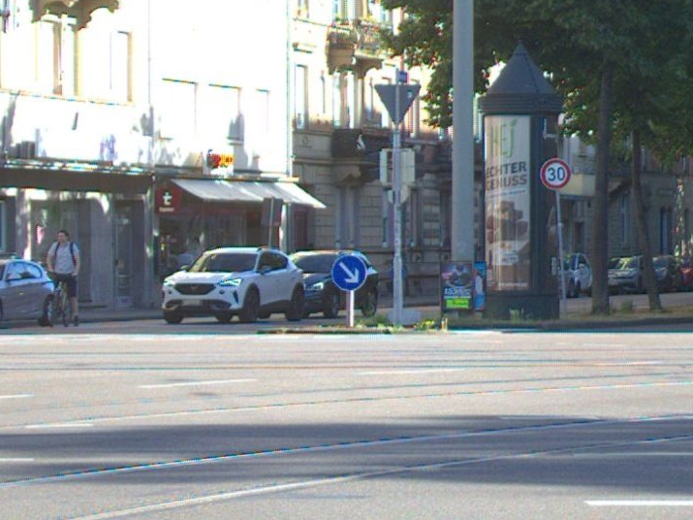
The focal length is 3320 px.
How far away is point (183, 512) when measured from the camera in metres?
16.3

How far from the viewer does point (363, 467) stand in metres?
19.0

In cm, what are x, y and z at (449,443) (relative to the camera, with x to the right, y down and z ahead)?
(65, 116, 2113)

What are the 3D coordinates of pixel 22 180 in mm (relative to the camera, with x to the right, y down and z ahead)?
(-7594, -1830, 78193)

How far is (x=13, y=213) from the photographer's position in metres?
77.7

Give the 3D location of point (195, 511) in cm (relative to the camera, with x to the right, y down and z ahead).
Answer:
(-74, 122, 1630)

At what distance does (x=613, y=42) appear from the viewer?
230 ft

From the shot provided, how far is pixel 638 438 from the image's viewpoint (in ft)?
70.7

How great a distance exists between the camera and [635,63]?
70148 mm

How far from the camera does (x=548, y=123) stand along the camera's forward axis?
6492 centimetres

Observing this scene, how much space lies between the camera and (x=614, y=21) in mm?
67336

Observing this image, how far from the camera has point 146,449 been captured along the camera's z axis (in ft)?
67.1
